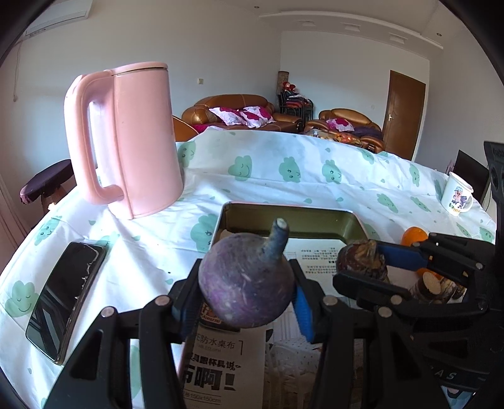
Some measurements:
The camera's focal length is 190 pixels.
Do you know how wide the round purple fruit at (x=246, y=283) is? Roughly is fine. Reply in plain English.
The round purple fruit at (x=246, y=283) is roughly 0.04 metres across.
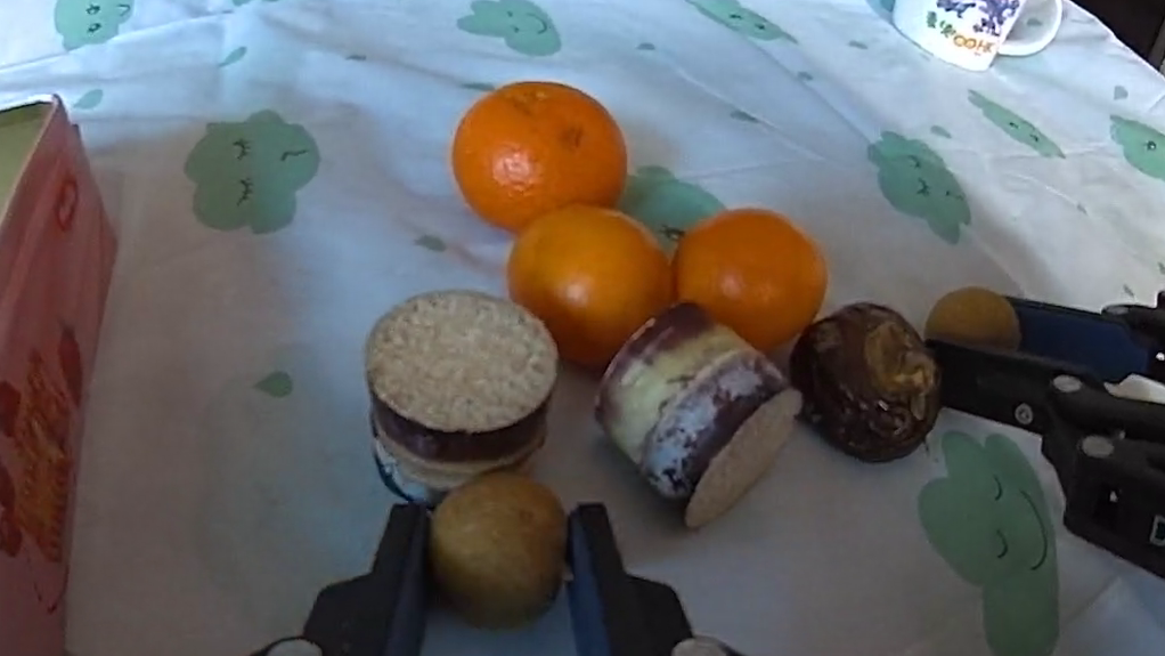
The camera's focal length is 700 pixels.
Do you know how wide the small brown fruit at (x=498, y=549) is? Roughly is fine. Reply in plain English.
The small brown fruit at (x=498, y=549) is roughly 0.02 metres across.
